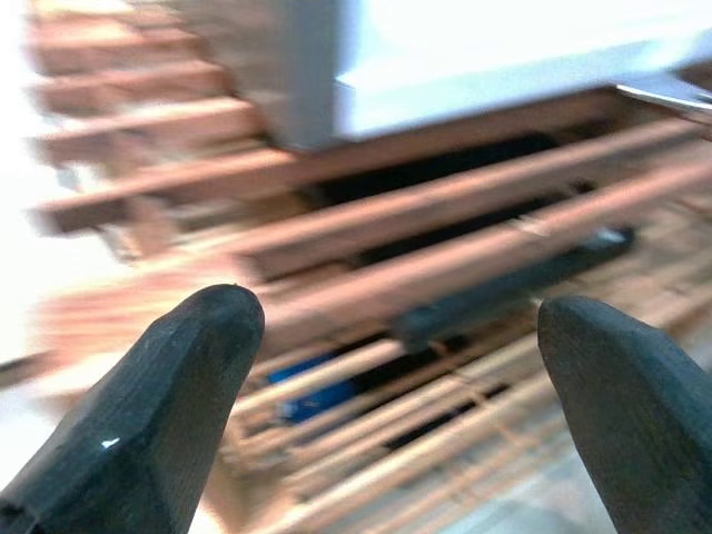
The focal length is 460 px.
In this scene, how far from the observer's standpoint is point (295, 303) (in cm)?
13.2

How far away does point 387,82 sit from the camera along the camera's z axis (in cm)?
16.3

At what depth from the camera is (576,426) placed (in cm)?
8.8

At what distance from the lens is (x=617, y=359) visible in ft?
0.236

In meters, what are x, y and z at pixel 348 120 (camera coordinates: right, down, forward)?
(-0.004, -0.054, 0.169)

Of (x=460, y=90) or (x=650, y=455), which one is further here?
(x=460, y=90)

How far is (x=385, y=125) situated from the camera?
179 millimetres

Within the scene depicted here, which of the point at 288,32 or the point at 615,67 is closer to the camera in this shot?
the point at 288,32

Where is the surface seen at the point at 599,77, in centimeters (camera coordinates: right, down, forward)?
(11.7, -9.1, 21.9)

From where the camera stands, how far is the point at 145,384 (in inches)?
2.42

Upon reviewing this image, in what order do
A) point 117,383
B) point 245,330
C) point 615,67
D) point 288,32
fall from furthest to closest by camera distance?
1. point 615,67
2. point 288,32
3. point 245,330
4. point 117,383

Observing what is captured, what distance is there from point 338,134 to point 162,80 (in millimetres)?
122

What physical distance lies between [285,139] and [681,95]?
0.671 feet

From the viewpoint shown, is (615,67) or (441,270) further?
(615,67)

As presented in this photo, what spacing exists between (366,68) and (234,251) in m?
0.078

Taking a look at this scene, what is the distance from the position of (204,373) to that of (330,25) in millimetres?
117

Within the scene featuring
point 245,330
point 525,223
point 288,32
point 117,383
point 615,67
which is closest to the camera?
point 117,383

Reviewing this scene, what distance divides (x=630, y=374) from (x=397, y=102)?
0.436ft

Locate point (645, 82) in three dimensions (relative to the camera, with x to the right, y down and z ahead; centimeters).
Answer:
(15.1, -9.5, 23.5)

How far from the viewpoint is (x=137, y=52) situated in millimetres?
252

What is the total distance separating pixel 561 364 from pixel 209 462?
7.2cm

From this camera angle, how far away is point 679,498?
0.059m

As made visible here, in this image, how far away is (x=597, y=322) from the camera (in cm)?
7.8
